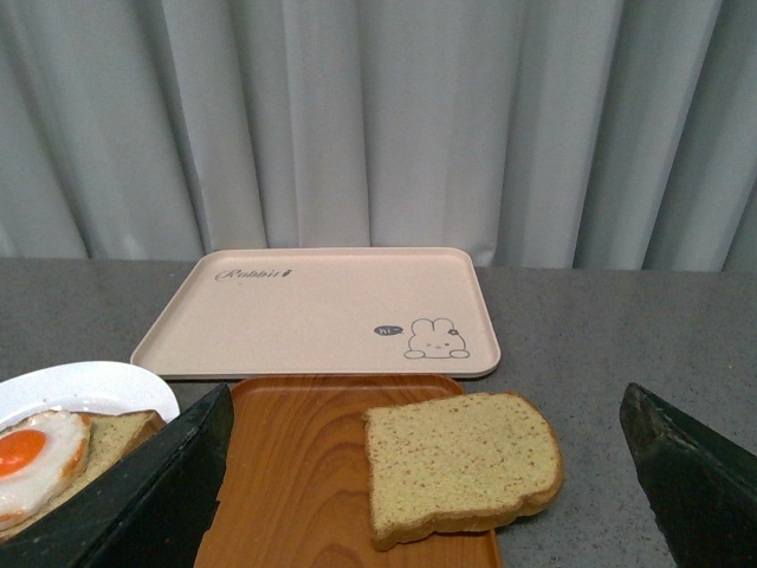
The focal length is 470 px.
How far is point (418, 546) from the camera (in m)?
0.319
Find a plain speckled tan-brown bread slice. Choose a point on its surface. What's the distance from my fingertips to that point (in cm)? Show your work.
Where the fingertips would meet: pixel (416, 395), depth ≈ 10.0 cm
Plain speckled tan-brown bread slice: pixel (466, 462), depth ≈ 34.5 cm
Forward = object depth − fingertip depth = 34.5 − 10.0 = 24.5 cm
Right of the fingertips ≈ 5.6 cm
Down from the fingertips ≈ 10.4 cm
Straight-line distance = √(forward² + right² + down²) = √(24.5² + 5.6² + 10.4²) = 27.2 cm
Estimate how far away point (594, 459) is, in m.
0.380
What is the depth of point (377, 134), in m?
0.591
